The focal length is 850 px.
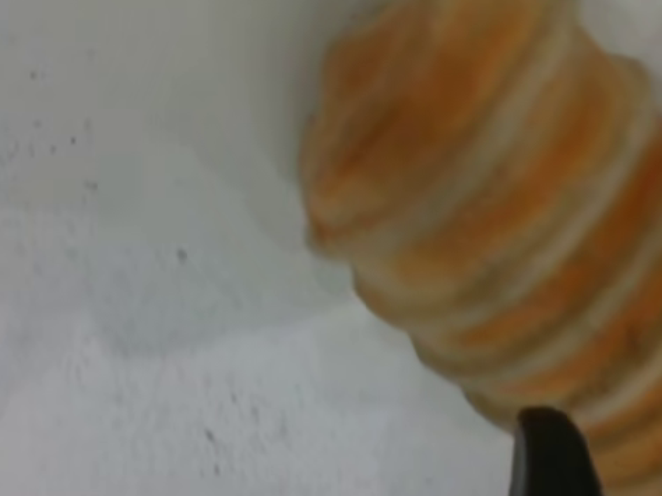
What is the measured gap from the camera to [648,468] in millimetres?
142

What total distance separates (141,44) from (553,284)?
0.236 ft

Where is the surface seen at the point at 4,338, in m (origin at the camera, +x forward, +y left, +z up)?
(0.144, 0.053, -0.015)

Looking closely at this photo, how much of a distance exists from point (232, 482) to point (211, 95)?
7.5 cm

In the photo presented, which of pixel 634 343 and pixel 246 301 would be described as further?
pixel 246 301

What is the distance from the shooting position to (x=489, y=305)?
0.121 meters

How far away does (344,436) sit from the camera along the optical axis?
170 mm

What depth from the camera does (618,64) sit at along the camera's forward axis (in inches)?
4.85

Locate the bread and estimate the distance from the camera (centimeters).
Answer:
(549, 281), 11.9 centimeters

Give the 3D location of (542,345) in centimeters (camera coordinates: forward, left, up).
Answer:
(12.4, -3.1, -1.4)

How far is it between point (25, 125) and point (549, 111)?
0.255 feet

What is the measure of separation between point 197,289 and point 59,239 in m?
0.024

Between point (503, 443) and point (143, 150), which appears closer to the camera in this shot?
point (143, 150)

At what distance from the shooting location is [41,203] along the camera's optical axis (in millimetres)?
138

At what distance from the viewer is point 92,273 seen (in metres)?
0.144

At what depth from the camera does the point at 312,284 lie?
0.513 ft

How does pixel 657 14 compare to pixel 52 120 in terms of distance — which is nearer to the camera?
pixel 52 120

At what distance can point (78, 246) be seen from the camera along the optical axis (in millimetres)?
142
